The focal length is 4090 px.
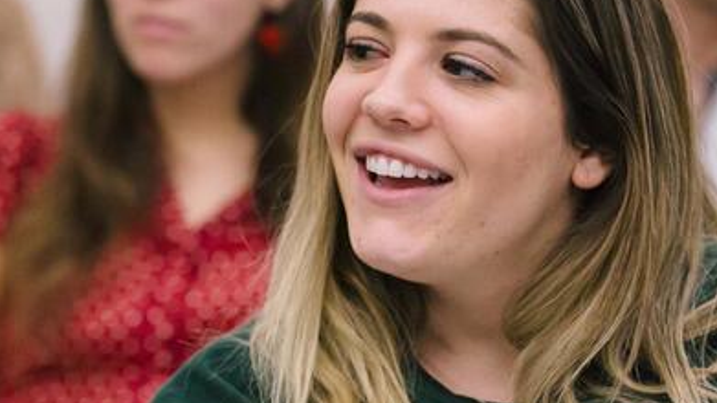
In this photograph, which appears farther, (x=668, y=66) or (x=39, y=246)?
(x=39, y=246)

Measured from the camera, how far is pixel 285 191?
16.0 ft

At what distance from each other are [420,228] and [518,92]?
136 millimetres

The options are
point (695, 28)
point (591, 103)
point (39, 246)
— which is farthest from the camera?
point (695, 28)

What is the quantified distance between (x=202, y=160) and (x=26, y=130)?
238 millimetres

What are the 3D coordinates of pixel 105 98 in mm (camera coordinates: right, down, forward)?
(-329, -135, 5319)

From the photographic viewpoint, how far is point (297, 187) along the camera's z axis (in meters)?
3.62

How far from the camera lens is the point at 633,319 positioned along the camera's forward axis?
3.40 metres

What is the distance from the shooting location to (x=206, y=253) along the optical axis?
16.8 ft

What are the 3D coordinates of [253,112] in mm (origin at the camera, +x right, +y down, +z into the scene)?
(-138, -118, 5424)

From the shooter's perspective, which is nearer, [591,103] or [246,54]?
[591,103]

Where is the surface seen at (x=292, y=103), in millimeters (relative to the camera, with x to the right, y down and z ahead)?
(-87, -130, 5406)

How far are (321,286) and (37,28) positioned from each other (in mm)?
4360

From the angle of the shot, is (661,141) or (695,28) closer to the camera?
(661,141)

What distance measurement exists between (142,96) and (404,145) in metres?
2.12

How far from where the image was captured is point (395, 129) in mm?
3313

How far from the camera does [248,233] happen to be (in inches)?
202

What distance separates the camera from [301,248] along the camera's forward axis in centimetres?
352

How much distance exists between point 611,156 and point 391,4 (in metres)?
0.25

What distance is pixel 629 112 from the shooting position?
11.2 feet

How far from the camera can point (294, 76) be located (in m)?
5.47

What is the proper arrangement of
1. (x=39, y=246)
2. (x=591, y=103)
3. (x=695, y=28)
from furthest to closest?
(x=695, y=28), (x=39, y=246), (x=591, y=103)

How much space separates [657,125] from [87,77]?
2011 millimetres
